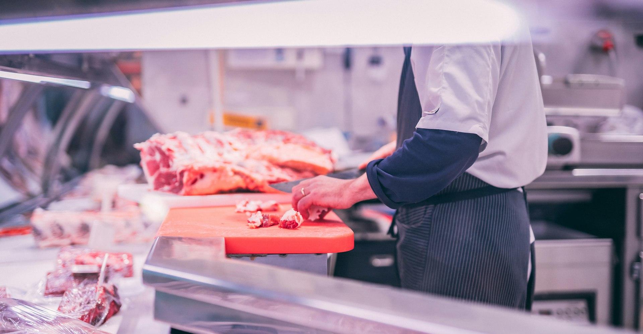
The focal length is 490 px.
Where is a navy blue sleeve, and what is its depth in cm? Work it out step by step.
Location: (422, 165)
Endpoints: (373, 190), (479, 137)
Size in the image = √((479 − 373)² + (190 − 137)²) = 119 px
True size ≈ 26.7 cm
Depth = focal length × true size ÷ size in the image = 490 × 26.7 ÷ 119 = 109.9 cm
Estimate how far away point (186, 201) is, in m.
1.47
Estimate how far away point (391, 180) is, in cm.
112.3
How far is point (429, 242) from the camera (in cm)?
132.4
